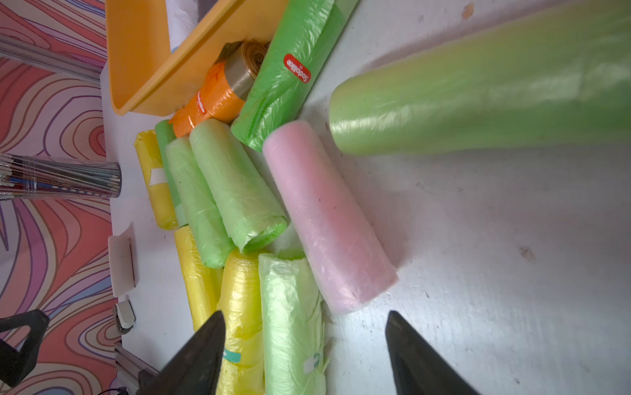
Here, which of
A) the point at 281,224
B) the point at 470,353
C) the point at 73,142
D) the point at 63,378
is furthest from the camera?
the point at 73,142

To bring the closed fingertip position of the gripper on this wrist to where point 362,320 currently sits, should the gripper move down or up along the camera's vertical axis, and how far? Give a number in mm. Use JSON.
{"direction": "down", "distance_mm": 45}

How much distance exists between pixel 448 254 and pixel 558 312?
0.177 ft

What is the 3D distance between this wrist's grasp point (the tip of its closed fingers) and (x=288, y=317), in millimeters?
88

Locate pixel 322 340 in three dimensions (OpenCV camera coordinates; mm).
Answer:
(15, 113, 187)

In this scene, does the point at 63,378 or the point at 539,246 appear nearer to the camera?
the point at 539,246

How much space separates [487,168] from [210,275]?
0.286 metres

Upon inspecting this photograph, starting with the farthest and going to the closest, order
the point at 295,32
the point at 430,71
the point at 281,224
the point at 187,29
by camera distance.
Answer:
1. the point at 187,29
2. the point at 281,224
3. the point at 295,32
4. the point at 430,71

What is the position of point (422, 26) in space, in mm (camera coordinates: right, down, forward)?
(81, -109, 152)

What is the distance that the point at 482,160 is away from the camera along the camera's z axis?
13.5 centimetres

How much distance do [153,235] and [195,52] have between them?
0.356m

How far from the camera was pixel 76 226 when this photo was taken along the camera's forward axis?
588 millimetres

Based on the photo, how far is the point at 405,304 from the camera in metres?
0.163

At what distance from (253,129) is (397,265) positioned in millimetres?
154

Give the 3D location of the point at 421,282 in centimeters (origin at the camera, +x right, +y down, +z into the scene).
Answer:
(8.3, 5.7, 15.7)

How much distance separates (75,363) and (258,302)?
678 mm

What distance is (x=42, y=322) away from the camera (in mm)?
216

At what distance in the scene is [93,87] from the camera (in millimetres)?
663

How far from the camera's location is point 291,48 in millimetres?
170

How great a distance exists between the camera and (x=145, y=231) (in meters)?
0.455

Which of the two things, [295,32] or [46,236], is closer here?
[295,32]

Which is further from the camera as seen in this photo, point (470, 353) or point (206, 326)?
point (470, 353)

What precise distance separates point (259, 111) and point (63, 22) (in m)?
0.713

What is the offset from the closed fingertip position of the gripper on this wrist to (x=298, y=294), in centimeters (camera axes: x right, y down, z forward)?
(-0.5, 2.0, 7.6)

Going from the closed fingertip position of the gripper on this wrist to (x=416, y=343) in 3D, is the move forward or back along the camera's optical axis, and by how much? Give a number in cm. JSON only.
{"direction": "back", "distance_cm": 2.1}

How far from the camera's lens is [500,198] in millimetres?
130

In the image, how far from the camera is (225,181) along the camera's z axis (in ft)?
0.702
